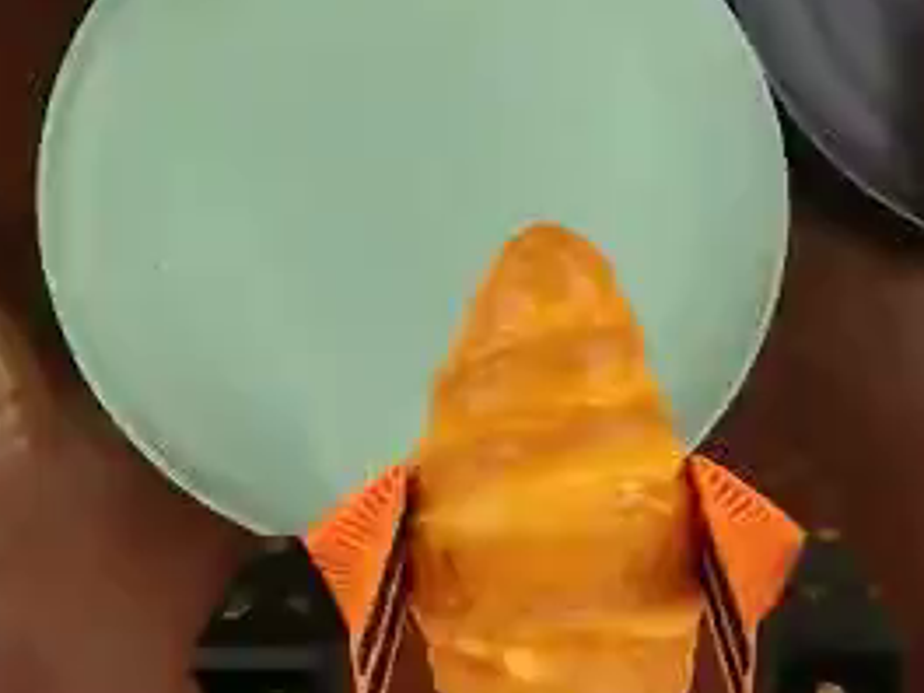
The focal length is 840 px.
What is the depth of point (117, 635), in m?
0.288
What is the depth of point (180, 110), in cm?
29.0
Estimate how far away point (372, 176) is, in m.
0.300
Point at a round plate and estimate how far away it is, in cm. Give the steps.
Location: (404, 47)
Opposite edges: (44, 248), (764, 86)
Apparent span = √((764 - 44)² + (248 - 86)²) = 738 px
Actual span ≈ 25.3 cm
Depth = focal length · actual span / apparent span = 840 · 25.3 / 738 = 28.8 cm
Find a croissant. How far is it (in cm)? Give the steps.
Location: (551, 561)
Opposite edges: (412, 555), (687, 528)
Apparent span = √((687 - 412)² + (555 - 528)²) = 276 px
Actual span ≈ 5.7 cm
Depth = focal length · actual span / apparent span = 840 · 5.7 / 276 = 17.3 cm
